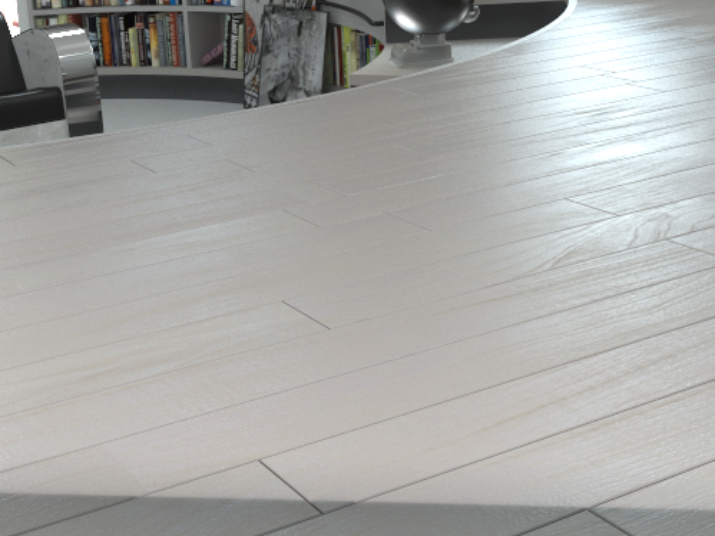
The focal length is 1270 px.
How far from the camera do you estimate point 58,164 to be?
2.58 m

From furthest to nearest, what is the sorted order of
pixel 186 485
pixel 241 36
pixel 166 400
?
pixel 241 36
pixel 166 400
pixel 186 485

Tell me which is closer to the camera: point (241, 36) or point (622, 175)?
point (622, 175)

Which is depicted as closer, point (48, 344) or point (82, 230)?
point (48, 344)

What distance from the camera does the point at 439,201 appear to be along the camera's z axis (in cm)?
219

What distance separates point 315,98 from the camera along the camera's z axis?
10.2ft

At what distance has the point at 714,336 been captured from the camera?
1585mm

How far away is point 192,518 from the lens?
48.0 inches

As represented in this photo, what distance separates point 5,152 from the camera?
2700 mm

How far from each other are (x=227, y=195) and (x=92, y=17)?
4.83 m

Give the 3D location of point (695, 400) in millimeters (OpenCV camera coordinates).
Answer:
(363, 140, 1418)

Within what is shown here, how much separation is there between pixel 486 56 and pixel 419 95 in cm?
55

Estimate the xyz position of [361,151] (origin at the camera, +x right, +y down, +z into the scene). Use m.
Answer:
(0.01, -0.24, 2.56)

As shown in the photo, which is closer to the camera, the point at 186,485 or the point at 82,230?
the point at 186,485

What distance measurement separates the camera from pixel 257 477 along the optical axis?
1.29 metres

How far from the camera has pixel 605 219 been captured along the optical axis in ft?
6.73

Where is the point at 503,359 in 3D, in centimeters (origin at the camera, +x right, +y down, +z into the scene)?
(17, 11, 154)

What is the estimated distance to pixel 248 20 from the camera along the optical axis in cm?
629

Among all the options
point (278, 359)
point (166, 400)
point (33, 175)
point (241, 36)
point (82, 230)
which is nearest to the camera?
point (166, 400)

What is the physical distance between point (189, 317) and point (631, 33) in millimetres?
2445

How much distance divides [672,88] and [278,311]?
1.60 meters

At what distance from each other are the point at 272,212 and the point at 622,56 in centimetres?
160

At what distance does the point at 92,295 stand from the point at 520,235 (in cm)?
66
